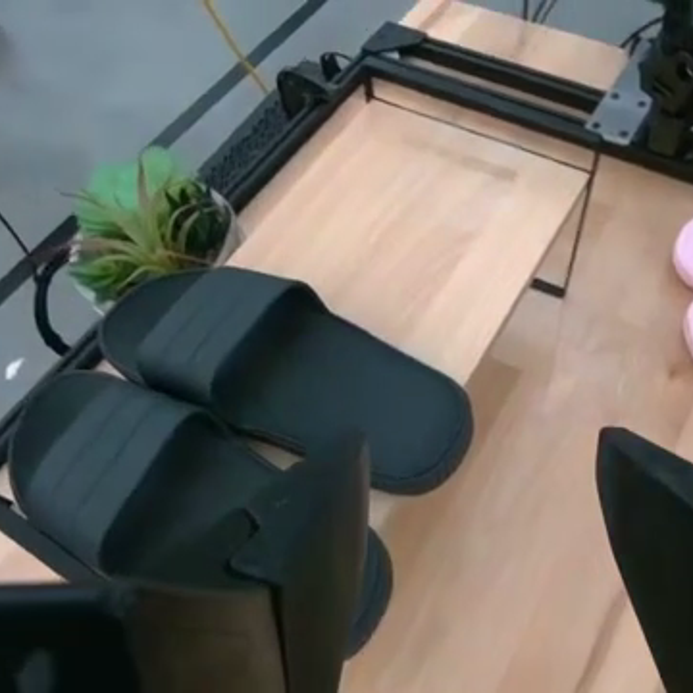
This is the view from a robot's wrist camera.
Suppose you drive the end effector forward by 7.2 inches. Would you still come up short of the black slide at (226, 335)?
yep
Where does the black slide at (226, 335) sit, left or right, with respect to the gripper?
left
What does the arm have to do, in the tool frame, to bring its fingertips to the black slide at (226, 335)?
left: 4.9 inches, then down: 2.1 inches, then forward: 9.0 inches
